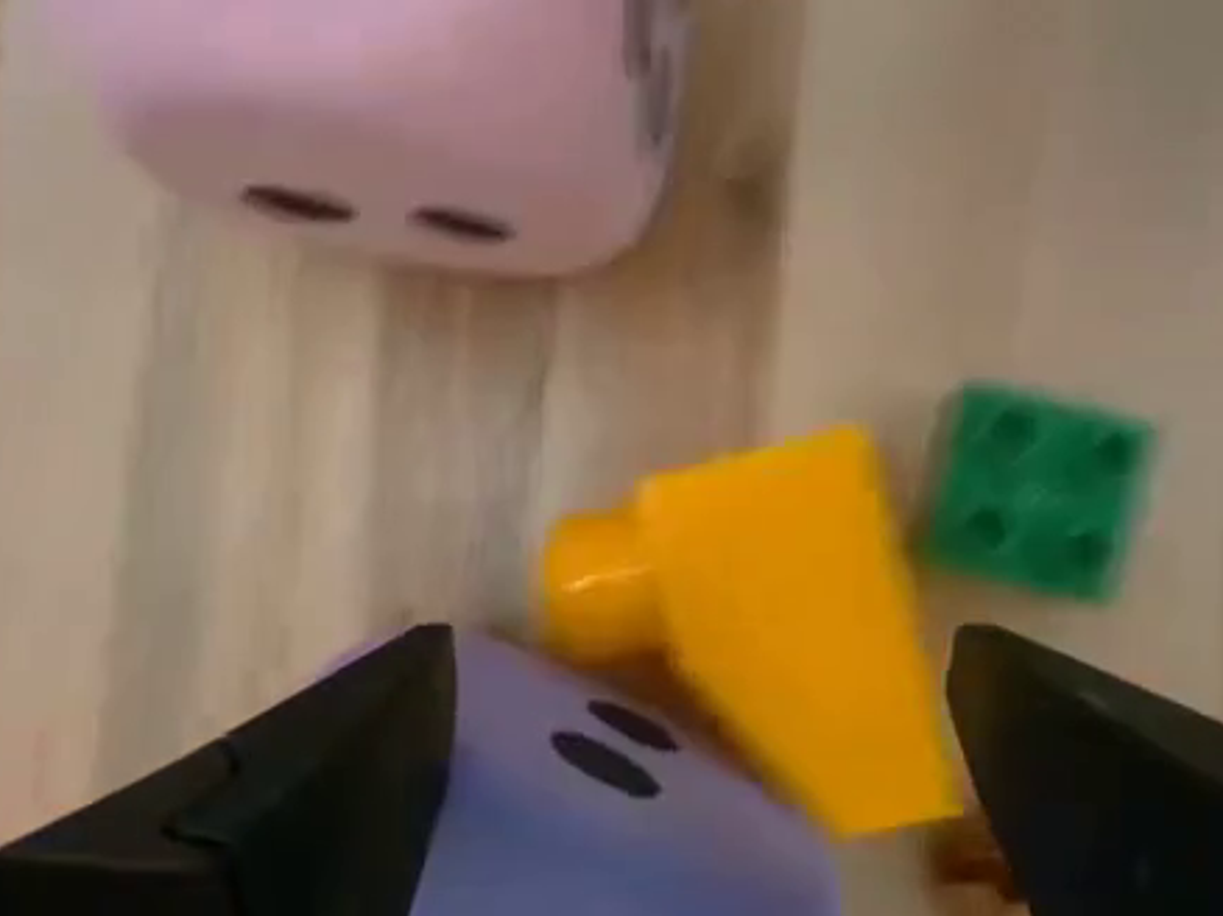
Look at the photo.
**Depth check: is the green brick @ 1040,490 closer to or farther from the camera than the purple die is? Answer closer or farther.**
Farther

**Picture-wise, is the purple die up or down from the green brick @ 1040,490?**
Down

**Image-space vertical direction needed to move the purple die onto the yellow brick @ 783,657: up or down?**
Up

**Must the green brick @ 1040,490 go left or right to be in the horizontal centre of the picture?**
Left

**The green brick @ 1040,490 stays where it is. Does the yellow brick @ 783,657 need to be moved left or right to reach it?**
Right

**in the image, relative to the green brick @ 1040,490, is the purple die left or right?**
Left

